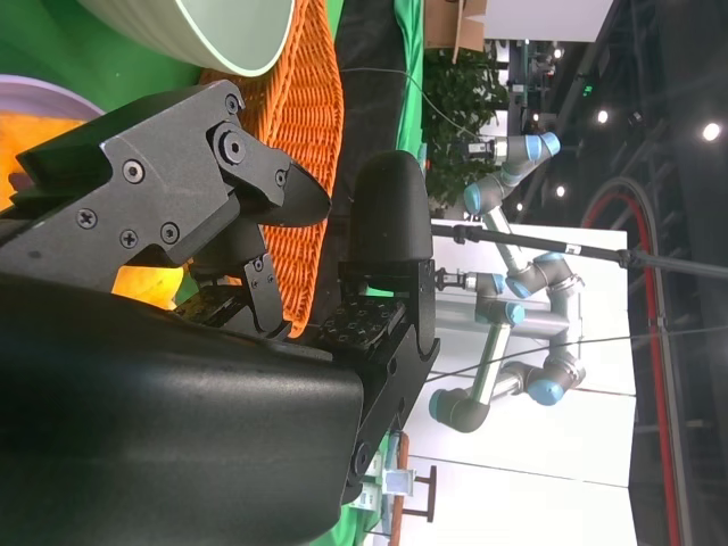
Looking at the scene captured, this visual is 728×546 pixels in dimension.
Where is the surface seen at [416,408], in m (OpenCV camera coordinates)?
(0.222, 0.635, 2.043)

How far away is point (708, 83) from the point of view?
145.62 inches

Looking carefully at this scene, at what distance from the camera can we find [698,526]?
3681 millimetres

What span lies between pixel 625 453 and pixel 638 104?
14.235 feet

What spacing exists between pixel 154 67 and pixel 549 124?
6.279 metres

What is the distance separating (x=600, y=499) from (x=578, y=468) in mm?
144

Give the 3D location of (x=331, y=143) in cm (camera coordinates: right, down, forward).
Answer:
(-4.3, -14.7, 50.8)

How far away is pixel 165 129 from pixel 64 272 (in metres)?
0.039

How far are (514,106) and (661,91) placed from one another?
70.12 inches

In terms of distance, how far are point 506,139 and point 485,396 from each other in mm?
823

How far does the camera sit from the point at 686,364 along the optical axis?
4054mm

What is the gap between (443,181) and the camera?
476.5cm

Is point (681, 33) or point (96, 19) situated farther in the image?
point (681, 33)

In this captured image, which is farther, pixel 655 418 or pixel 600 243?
pixel 655 418

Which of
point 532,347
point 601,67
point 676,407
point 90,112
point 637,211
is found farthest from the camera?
point 601,67

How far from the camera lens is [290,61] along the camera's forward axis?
1.082 feet

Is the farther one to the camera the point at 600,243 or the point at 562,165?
the point at 562,165

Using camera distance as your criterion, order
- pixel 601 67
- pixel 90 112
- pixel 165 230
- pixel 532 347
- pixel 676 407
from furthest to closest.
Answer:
pixel 601 67 → pixel 676 407 → pixel 532 347 → pixel 90 112 → pixel 165 230

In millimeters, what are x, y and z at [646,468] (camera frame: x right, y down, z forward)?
(2811, 1987, 4415)

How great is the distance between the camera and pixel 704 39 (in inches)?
147.07

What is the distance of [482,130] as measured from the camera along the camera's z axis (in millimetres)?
5299

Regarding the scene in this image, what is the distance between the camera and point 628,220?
502.5 centimetres

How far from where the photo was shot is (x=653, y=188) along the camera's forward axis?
14.933ft
